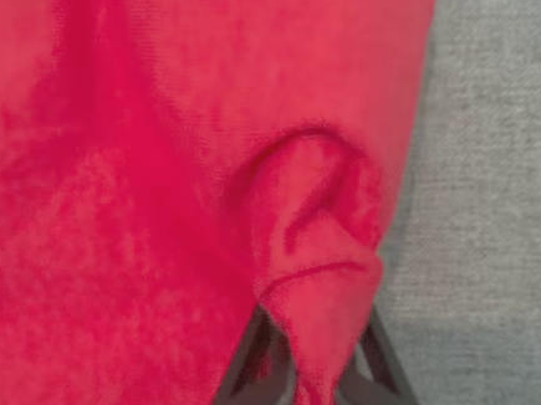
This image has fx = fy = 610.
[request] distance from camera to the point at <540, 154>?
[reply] Maybe 11.9 centimetres.
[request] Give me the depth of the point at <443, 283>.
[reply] 11.5 centimetres.
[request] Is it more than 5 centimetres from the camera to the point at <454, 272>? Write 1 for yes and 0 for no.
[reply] 1
